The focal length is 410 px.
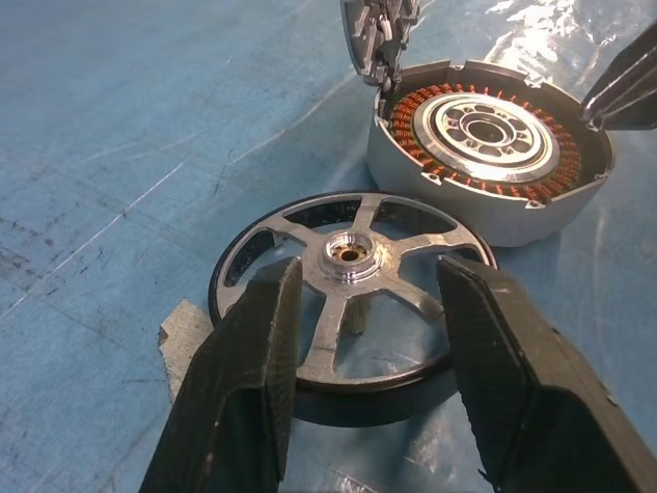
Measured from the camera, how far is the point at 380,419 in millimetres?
91

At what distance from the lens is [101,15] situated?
0.836ft

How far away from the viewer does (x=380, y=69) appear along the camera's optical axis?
160 mm

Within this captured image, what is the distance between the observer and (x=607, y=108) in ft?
0.395

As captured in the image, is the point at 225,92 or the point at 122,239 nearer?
the point at 122,239

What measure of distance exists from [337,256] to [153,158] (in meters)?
0.106

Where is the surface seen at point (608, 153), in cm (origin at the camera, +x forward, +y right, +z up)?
(15.5, 10.7, 3.6)

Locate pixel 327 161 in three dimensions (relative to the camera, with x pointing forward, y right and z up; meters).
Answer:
(0.188, 0.000, 0.039)

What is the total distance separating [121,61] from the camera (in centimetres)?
22.4

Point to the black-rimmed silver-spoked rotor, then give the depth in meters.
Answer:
[343, 299], 0.106 meters

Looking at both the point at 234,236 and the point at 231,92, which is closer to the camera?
the point at 234,236

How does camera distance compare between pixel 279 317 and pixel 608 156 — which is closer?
pixel 279 317

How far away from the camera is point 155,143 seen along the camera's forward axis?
7.28 inches

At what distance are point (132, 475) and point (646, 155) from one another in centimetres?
27.0

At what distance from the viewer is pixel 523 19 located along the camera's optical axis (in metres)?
0.316

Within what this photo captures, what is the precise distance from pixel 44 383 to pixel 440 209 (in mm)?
135

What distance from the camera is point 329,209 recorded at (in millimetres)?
159

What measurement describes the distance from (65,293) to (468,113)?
0.167 metres
